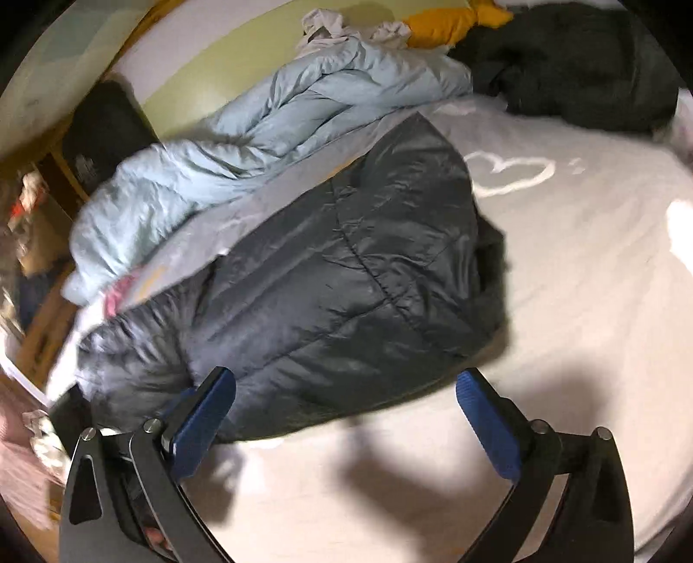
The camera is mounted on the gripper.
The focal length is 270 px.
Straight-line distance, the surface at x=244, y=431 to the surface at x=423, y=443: 12cm.
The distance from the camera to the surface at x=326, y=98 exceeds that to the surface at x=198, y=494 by 38cm.
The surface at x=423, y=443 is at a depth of 13cm.
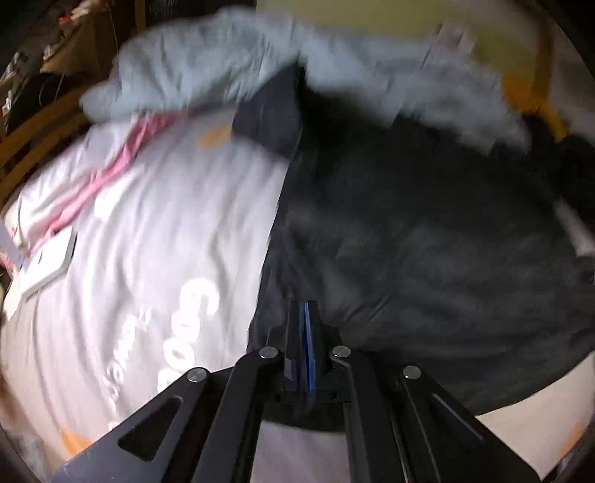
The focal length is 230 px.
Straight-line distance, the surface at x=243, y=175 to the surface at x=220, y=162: 6cm.
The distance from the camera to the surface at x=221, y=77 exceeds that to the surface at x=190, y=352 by 30cm.
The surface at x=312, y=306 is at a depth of 11cm.
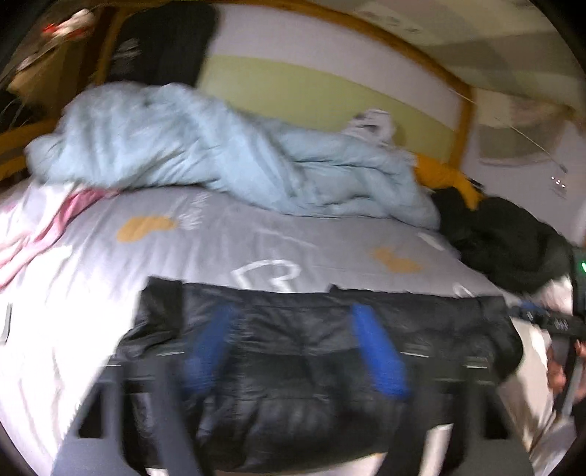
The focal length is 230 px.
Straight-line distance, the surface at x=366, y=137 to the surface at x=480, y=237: 59cm.
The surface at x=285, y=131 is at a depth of 67cm.
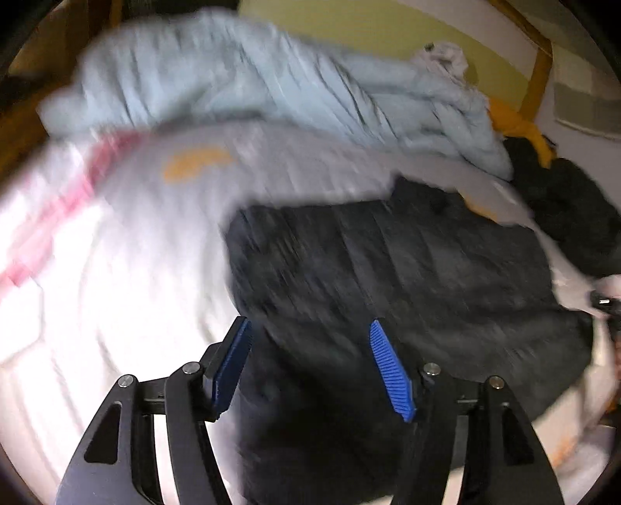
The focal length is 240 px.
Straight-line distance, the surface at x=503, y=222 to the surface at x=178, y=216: 64cm.
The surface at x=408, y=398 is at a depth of 6cm.
